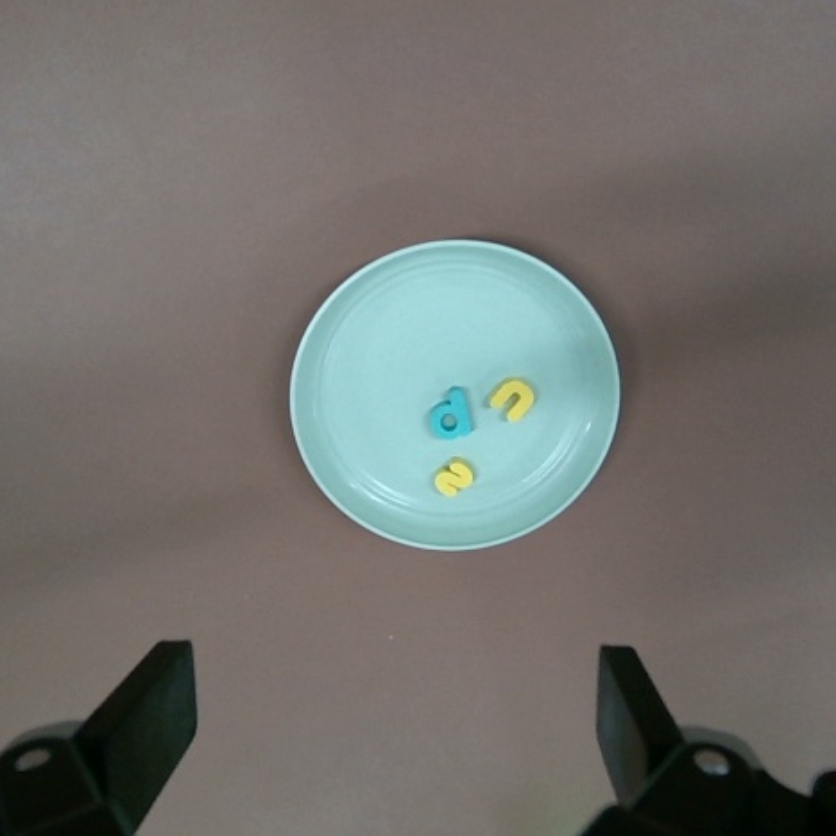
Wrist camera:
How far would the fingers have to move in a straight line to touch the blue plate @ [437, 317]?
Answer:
about 27.9 centimeters
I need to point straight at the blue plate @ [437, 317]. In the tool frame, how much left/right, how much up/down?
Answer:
right 0.7 centimeters and up 8.5 centimeters
